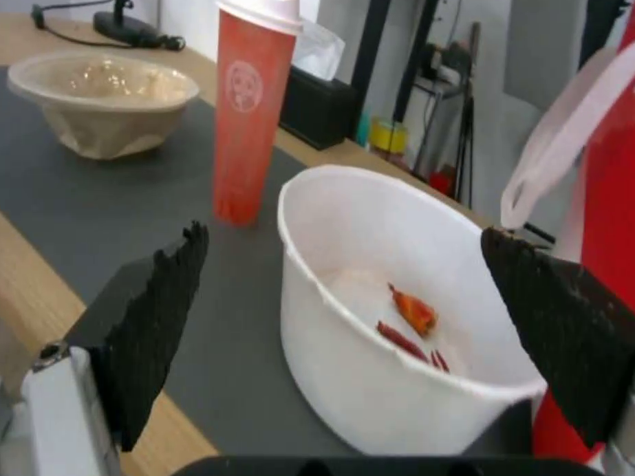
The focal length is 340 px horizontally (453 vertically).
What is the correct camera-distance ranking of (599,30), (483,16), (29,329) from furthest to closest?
(483,16)
(599,30)
(29,329)

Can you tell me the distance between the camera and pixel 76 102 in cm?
34.8

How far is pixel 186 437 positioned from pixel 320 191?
206mm

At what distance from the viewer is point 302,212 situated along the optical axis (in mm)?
335

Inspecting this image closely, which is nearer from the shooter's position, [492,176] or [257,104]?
[257,104]

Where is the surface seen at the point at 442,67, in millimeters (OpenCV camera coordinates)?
(758, -777, 2017)

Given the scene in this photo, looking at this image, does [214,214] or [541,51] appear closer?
[214,214]

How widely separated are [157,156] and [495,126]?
2.59 metres

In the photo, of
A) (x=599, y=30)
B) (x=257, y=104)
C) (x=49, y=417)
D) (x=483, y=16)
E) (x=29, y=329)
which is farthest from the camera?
(x=483, y=16)

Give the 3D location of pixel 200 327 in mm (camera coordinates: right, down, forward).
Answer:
(-108, 62, 312)

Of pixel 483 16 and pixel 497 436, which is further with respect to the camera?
pixel 483 16

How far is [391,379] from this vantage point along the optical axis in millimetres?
202

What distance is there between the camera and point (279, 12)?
0.32 m

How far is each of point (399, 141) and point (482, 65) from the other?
1.86m

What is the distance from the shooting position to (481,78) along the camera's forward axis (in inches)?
96.45

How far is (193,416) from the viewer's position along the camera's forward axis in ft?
0.83

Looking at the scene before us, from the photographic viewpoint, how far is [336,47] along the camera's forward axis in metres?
0.67

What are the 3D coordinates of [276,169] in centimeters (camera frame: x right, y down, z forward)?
(-6.9, -8.8, 57.4)

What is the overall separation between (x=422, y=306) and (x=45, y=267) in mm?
369

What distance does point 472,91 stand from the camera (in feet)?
8.14

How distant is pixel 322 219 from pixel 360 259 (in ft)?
0.21

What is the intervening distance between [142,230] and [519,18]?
1.80 m

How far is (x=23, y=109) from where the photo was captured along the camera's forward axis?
1.573ft
